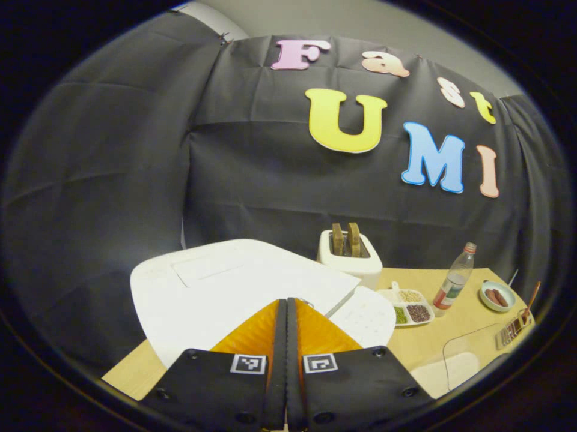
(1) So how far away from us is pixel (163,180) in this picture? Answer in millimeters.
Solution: Around 685 millimeters
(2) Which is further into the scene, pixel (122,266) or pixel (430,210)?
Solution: Pixel (430,210)
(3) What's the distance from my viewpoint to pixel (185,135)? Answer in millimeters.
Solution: Around 732 millimeters
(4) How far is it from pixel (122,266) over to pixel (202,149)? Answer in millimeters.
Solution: Around 671 millimeters
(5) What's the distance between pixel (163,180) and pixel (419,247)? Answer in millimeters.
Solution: Around 1172 millimeters
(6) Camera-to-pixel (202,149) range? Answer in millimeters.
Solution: Around 770 millimeters
